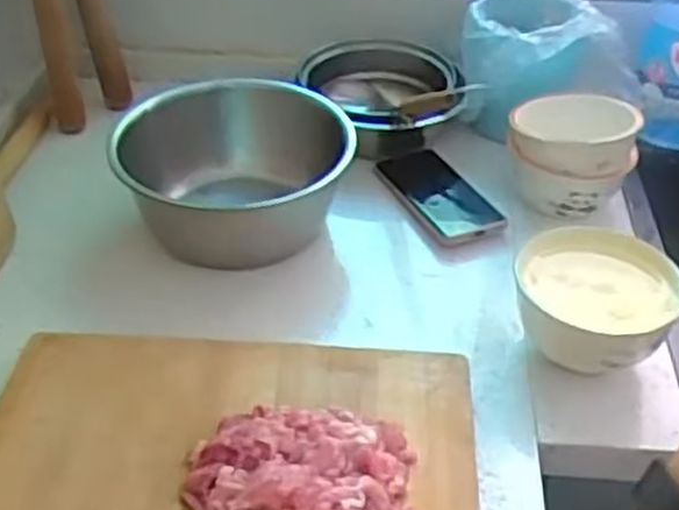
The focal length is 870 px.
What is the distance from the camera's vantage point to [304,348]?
0.712 m

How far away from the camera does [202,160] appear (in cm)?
88.5

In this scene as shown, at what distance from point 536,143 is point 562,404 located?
26.3cm

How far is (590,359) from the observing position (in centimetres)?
69.1

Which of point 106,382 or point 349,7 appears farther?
point 349,7

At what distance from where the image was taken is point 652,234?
3.082ft

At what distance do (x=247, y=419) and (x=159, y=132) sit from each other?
0.338 m

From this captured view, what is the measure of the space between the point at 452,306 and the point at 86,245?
354mm

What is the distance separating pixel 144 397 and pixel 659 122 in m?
0.652

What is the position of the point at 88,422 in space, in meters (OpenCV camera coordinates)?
(-0.187, 0.124, 0.657)

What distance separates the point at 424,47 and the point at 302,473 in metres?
0.586

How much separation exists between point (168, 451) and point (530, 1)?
63.3 centimetres

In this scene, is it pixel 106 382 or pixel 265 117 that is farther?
pixel 265 117

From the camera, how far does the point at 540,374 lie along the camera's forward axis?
73.9cm

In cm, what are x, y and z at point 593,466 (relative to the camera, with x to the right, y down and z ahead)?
(20.4, 16.9, 69.4)

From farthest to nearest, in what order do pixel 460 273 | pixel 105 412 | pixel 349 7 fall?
pixel 349 7
pixel 460 273
pixel 105 412

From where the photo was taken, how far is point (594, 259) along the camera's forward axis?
771 mm

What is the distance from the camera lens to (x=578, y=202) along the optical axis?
34.46 inches

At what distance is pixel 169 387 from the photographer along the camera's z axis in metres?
0.689

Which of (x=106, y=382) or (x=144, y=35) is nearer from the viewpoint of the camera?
(x=106, y=382)

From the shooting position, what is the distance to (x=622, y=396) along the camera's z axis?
72.1cm

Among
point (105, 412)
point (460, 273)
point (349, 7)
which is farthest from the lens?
point (349, 7)

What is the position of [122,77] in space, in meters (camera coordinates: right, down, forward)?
(-0.259, -0.212, 1.055)
